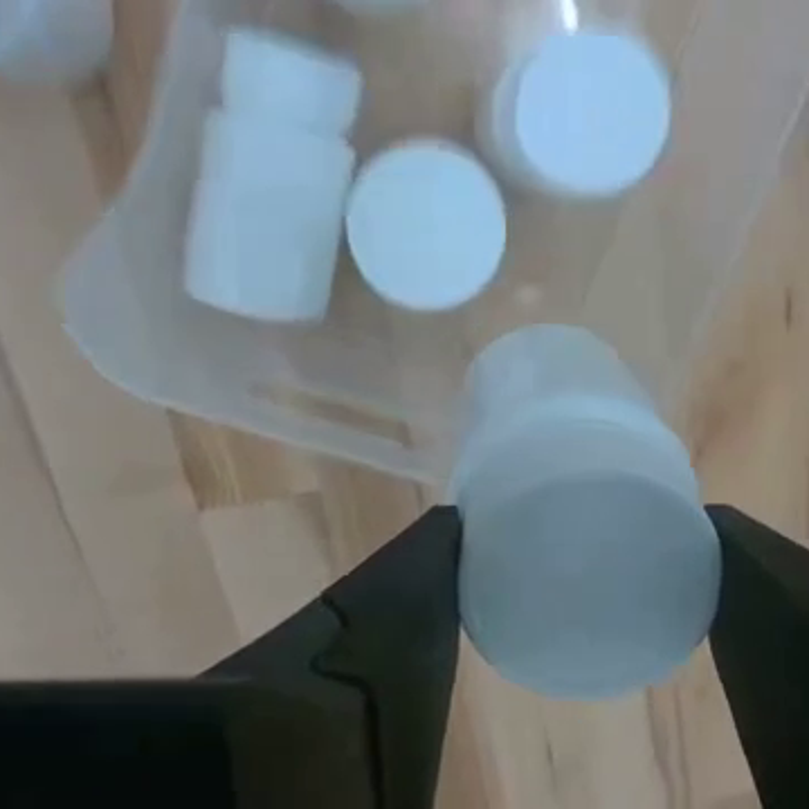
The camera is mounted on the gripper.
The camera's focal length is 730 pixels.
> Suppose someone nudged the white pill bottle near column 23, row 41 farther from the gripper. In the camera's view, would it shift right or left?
left
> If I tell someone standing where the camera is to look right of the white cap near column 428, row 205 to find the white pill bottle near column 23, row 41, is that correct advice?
no
